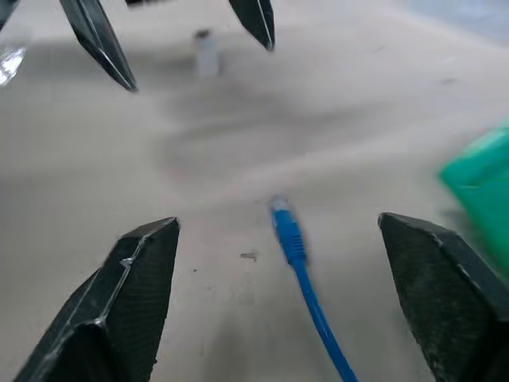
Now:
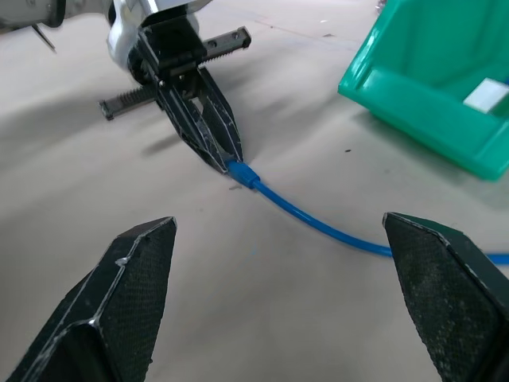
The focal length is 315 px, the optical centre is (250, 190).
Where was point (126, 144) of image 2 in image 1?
[148, 143]
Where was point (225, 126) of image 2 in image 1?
moved
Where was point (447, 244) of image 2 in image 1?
on the gripper
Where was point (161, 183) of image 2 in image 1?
[158, 218]
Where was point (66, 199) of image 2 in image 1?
[50, 190]
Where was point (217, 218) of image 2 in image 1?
[198, 310]
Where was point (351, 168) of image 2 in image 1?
hidden
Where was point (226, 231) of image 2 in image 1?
[199, 341]
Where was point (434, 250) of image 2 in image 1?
on the gripper
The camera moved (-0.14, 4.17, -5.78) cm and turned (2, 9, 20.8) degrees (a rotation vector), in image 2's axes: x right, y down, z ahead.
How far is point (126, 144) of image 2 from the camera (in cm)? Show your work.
Same point in image 1: (148, 143)
Lens distortion: small
With the camera's turn undone = (148, 143) rotated by (-2, -9, -20.8) degrees = (82, 202)
Shift in y = 202 - 144 = 58 px
Pixels from centre = 202 - 190 = 12 px
Depth = (focal length * move down - pixels from centre * move ahead) / shift = (315 * 4.17 - 12 * (-5.78)) / 58 = (1313.55 - (-69.36)) / 58 = 1382.91 / 58 = 23.8 cm
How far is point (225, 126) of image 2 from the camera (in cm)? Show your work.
Same point in image 1: it moved, so can't triangulate
Depth ≈ 20.3 cm
